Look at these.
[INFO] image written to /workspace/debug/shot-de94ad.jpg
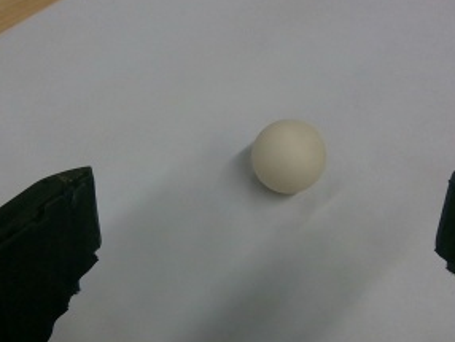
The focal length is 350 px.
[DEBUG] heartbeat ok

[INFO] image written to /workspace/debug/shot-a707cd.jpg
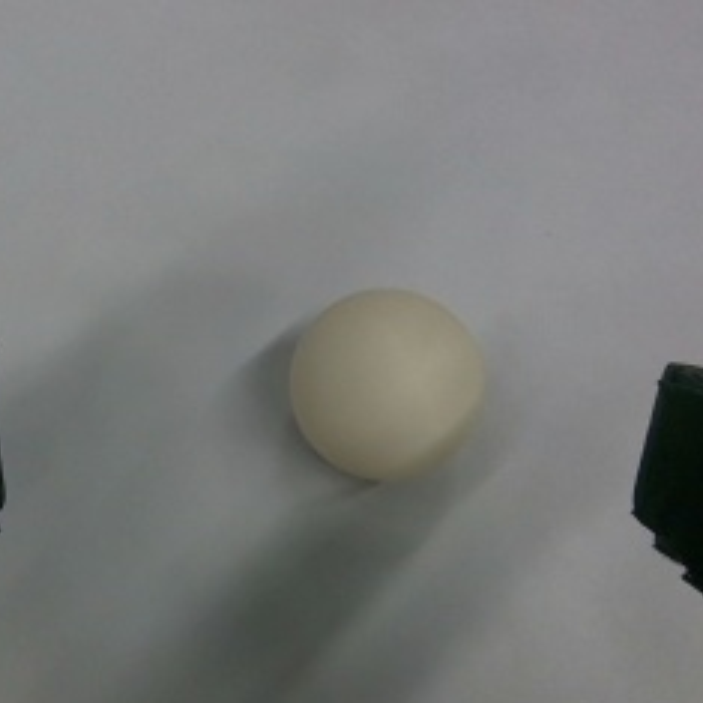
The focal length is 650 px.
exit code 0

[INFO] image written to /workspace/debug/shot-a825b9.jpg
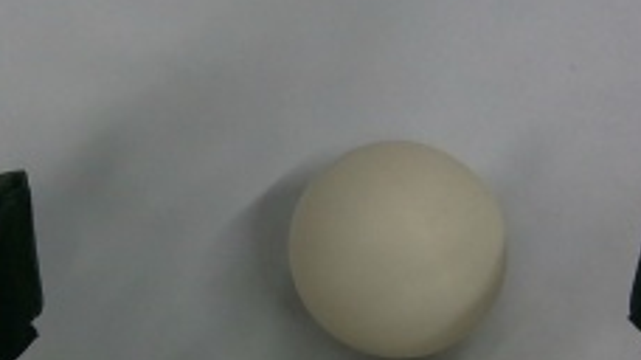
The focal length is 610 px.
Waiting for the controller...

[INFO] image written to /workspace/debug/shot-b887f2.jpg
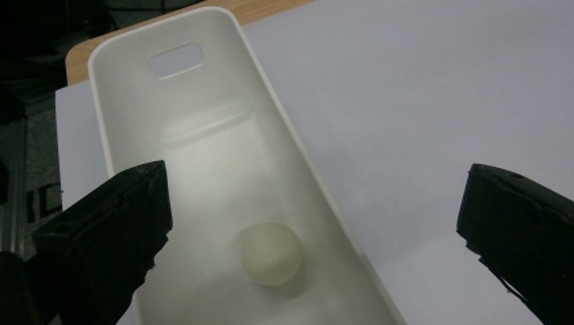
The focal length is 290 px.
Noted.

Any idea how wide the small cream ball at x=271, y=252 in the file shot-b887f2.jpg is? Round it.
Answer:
4 cm
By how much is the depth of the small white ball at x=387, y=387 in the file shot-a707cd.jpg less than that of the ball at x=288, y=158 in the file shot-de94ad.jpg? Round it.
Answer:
5 cm
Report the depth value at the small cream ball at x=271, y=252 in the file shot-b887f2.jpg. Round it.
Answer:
21 cm
